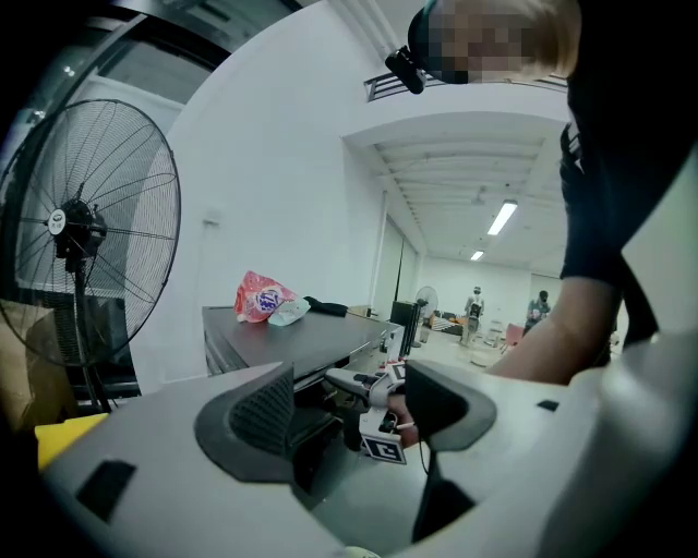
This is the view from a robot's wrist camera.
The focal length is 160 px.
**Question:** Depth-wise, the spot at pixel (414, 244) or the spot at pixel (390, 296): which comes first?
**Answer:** the spot at pixel (390, 296)

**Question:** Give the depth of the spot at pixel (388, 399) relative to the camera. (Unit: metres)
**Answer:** 0.21 metres

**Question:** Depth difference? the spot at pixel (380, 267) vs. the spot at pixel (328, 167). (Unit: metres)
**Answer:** 1.65 metres

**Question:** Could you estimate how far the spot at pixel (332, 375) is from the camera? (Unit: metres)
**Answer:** 0.26 metres

